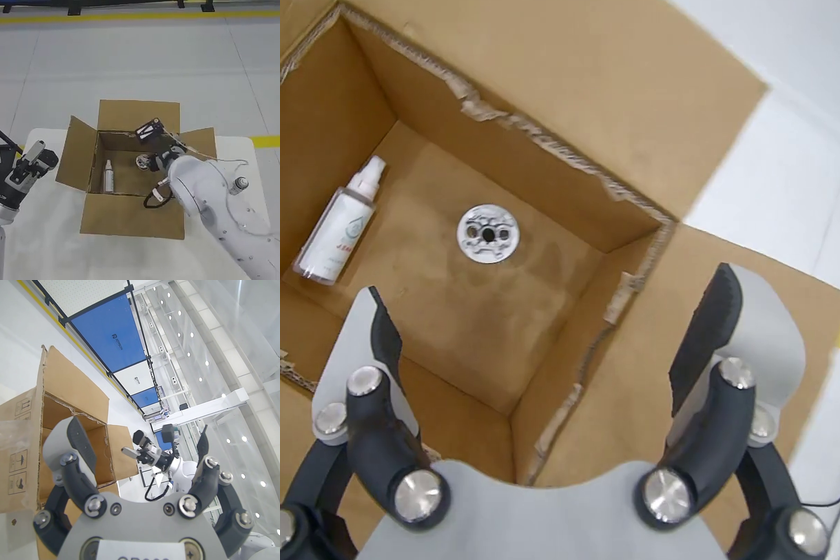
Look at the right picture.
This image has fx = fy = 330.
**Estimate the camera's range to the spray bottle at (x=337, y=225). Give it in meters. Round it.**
0.32 meters

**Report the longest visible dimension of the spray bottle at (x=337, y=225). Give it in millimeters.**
137 millimeters

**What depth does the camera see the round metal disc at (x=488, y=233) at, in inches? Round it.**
13 inches

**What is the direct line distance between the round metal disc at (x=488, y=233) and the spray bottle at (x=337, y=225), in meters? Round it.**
0.15 meters

